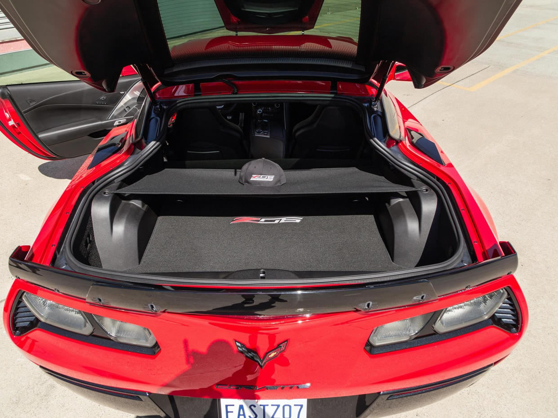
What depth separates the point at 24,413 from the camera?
1.77 m

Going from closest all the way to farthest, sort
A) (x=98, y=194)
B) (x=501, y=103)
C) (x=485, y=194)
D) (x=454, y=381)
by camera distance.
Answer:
(x=454, y=381)
(x=98, y=194)
(x=485, y=194)
(x=501, y=103)

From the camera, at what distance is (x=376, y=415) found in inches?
54.6

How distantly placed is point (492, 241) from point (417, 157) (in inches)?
23.5

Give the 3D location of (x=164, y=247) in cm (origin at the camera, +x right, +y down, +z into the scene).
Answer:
(-65, 22, 206)

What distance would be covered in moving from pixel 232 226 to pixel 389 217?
901 mm

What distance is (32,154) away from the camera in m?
2.99

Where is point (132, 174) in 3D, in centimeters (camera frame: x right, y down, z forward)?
(-77, -18, 189)

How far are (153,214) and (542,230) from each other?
9.51 feet

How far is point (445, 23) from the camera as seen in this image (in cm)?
145

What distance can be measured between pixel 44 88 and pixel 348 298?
3.04 metres

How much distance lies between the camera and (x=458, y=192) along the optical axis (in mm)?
1662

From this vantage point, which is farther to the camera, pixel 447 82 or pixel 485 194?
pixel 447 82

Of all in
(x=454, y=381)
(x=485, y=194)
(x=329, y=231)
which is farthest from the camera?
(x=485, y=194)

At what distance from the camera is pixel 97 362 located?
1.27 metres

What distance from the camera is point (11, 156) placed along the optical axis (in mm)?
4032

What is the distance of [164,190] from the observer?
175 cm

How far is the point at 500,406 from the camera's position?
1812 mm

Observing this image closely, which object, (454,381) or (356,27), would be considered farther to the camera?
(356,27)

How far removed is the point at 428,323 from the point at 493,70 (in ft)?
21.3

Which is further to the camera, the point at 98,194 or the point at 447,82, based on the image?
the point at 447,82

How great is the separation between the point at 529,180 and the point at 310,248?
2.67 m

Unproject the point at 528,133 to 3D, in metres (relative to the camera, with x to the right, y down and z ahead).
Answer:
(2.88, -0.87, 4.33)
